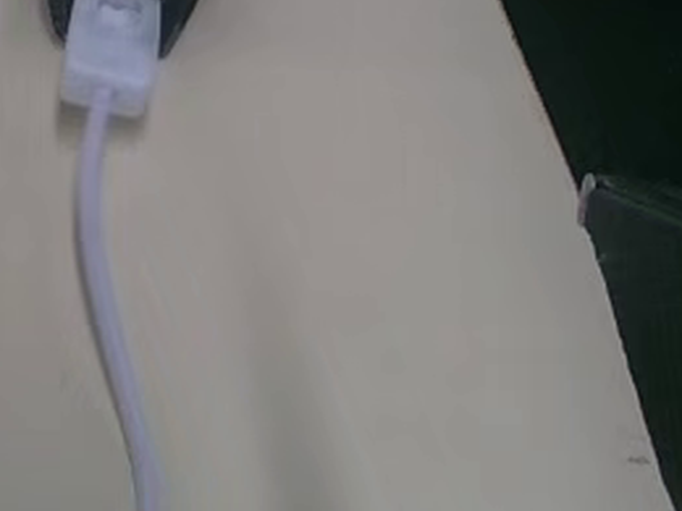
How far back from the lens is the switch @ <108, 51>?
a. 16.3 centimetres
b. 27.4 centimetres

b. 27.4 centimetres

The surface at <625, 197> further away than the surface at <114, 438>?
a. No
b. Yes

a. No

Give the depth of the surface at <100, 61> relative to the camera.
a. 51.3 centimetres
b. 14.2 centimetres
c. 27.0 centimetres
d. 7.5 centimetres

c. 27.0 centimetres

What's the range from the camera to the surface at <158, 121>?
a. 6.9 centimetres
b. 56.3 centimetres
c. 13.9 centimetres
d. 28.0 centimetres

d. 28.0 centimetres

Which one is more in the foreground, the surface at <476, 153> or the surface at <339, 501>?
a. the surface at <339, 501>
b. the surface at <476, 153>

a. the surface at <339, 501>

